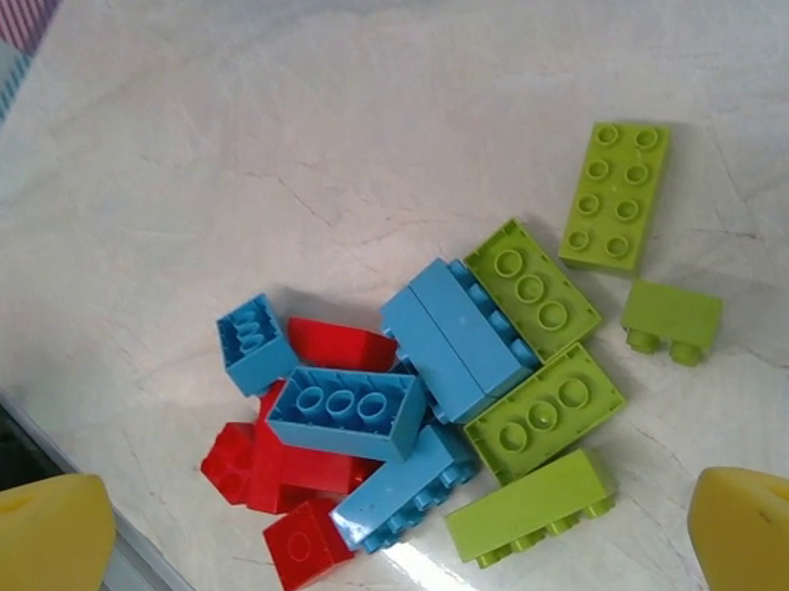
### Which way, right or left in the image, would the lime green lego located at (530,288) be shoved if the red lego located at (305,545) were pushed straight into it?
Right.

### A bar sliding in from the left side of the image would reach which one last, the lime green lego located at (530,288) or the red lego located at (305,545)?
The lime green lego.

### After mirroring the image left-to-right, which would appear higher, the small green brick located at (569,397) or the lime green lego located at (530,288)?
The lime green lego.

